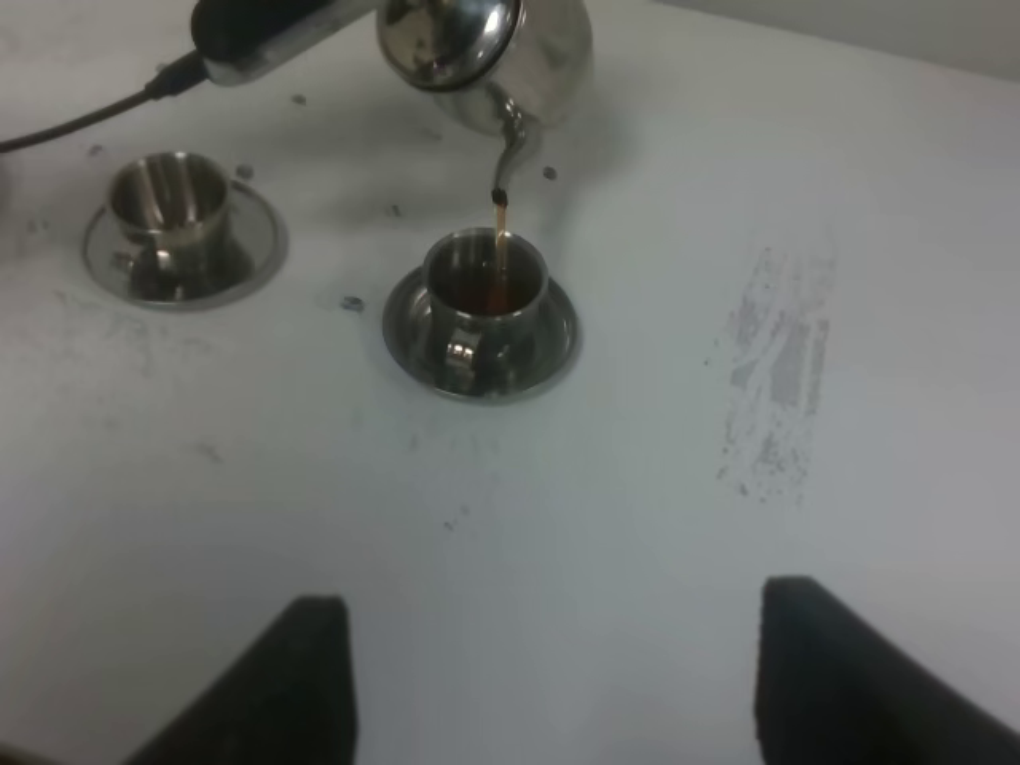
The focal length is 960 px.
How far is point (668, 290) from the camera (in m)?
0.505
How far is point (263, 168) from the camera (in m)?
0.541
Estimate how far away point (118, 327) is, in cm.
46.1
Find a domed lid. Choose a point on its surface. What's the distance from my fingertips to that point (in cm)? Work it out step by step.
Where the fingertips would meet: at (545, 635), depth ≈ 12.0 cm
Domed lid: at (440, 43), depth ≈ 39.2 cm
Forward = object depth - fingertip depth = 39.2 - 12.0 = 27.2 cm
Right of the fingertips ≈ -3.2 cm
Down from the fingertips ≈ -17.1 cm
Total distance = sqrt(forward^2 + right^2 + down^2) = sqrt(27.2^2 + (-3.2)^2 + (-17.1)^2) = 32.3 cm
